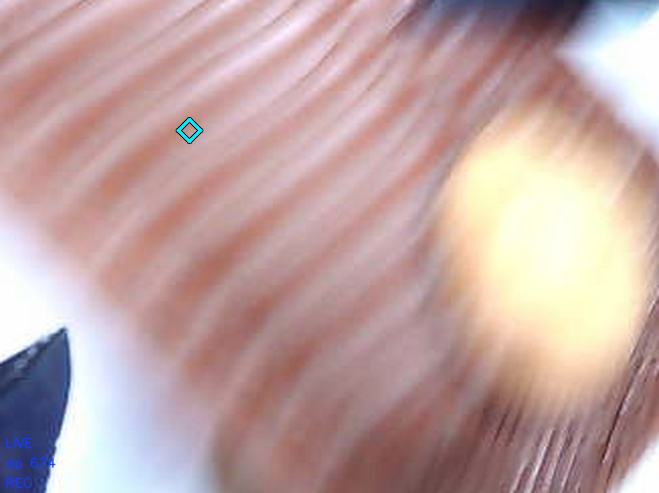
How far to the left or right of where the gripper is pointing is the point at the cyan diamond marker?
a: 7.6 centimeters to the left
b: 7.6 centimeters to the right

a

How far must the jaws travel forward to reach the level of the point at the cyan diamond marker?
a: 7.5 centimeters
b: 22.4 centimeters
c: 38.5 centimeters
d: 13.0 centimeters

b

